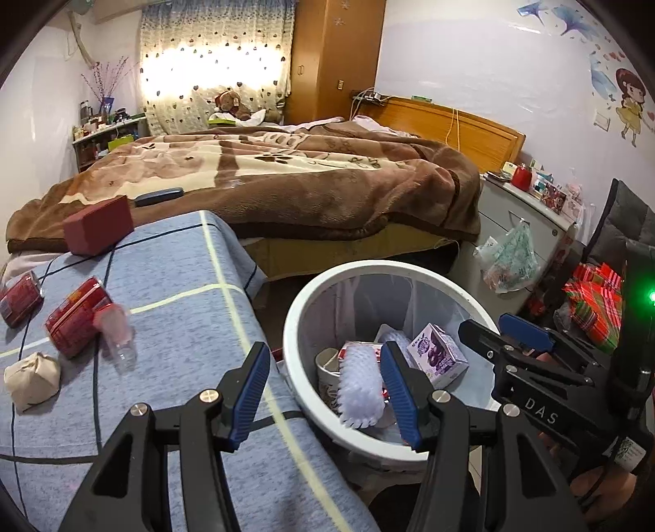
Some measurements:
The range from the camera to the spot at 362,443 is 5.8 inches.
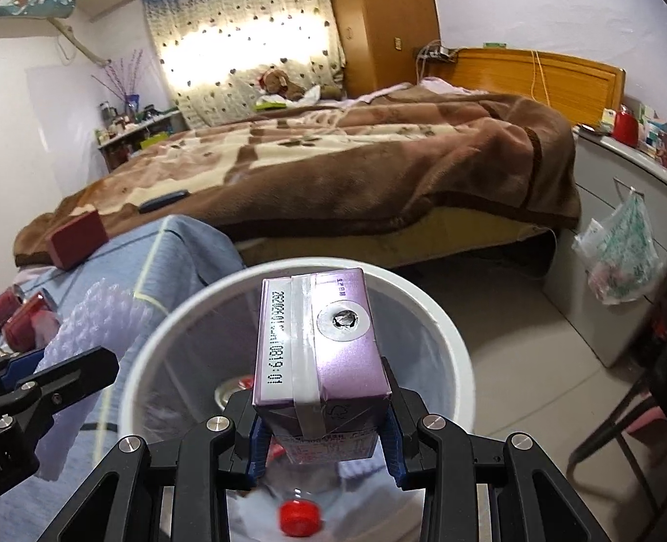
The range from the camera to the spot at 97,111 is 65.4 inches.
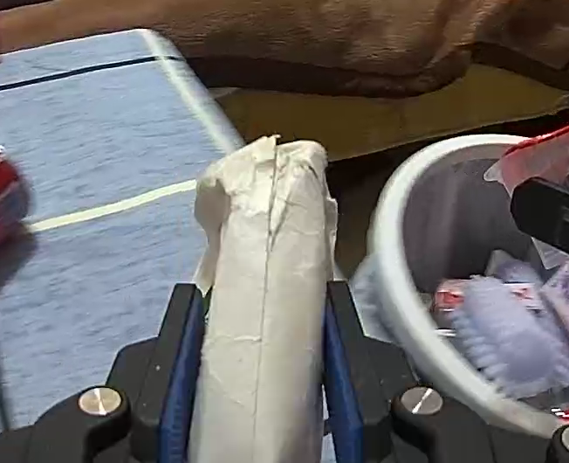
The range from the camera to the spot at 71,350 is 8.6 inches.
